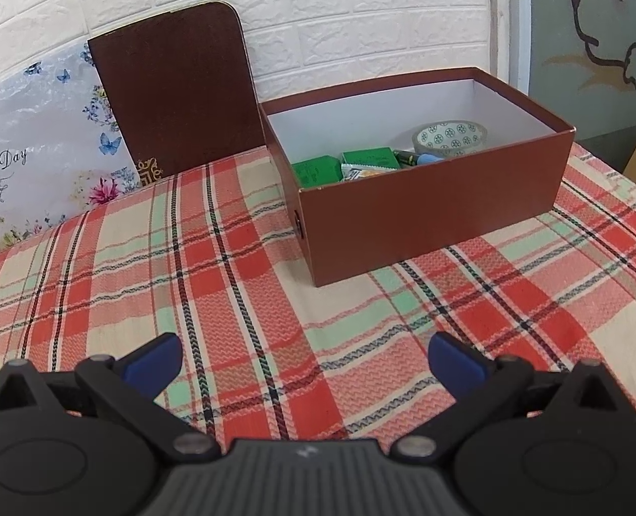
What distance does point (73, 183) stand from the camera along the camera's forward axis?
478 mm

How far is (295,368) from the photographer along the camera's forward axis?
27.1 cm

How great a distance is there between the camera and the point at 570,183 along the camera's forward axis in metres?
0.380

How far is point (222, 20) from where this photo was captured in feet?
1.408

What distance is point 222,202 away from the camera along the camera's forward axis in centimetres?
44.3

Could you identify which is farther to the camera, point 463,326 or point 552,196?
point 552,196

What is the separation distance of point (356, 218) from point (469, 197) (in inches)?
4.12

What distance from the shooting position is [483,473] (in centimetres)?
5.0

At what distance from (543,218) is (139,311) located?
1.404ft

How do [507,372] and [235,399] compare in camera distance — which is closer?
[507,372]

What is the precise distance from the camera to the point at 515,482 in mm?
47

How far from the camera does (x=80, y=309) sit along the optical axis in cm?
34.2

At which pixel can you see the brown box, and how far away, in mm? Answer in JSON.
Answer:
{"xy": [421, 203], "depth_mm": 291}

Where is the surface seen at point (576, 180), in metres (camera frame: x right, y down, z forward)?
(0.323, -0.093, 0.382)

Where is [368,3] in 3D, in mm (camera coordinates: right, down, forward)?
(83, -401, 494)

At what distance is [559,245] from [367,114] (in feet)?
0.850

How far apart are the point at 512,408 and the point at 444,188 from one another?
23.4 centimetres
